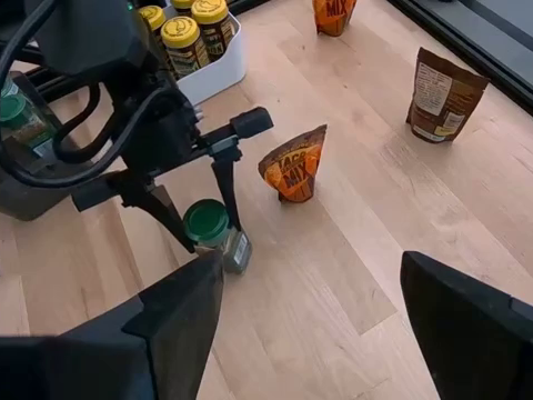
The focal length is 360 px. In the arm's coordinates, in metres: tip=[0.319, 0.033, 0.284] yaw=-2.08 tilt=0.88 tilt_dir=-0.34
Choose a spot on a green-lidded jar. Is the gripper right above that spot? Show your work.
Green-lidded jar: at (205, 218)
Going straight down, the gripper lands at: (345, 357)
Gap right in the picture ~ -0.116 m
Gap up in the picture ~ 0.111 m
Picture right, in the arm's axes = (cos(yaw), sin(yaw)) = (cos(-2.08), sin(-2.08)) = (-0.487, -0.873)
Picture up, in the arm's axes = (-sin(yaw), cos(yaw)) = (0.873, -0.487)
Move = gap right * picture right + gap up * picture up = -0.116 * (-0.487, -0.873) + 0.111 * (0.873, -0.487) = (0.153, 0.047) m
New position = tip + move = (0.319, 0.033) + (0.153, 0.047) = (0.472, 0.080) m
Length of the move = sqrt(0.153**2 + 0.047**2) = 0.160 m
Lined up (within 0.02 m)? 0.160 >= 0.02, so no
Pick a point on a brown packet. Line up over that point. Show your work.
Brown packet: at (450, 88)
Going straight down, the gripper lands at: (345, 357)
Gap right in the picture ~ 0.136 m
Gap up in the picture ~ 0.258 m
Picture right, in the arm's axes = (cos(yaw), sin(yaw)) = (cos(-2.08), sin(-2.08)) = (-0.487, -0.873)
Picture up, in the arm's axes = (-sin(yaw), cos(yaw)) = (0.873, -0.487)
Move = gap right * picture right + gap up * picture up = 0.136 * (-0.487, -0.873) + 0.258 * (0.873, -0.487) = (0.159, -0.244) m
New position = tip + move = (0.319, 0.033) + (0.159, -0.244) = (0.478, -0.211) m
Length of the move = sqrt(0.159**2 + (-0.244)**2) = 0.291 m
Lined up to begin with (within 0.02 m)? 0.291 >= 0.02, so no
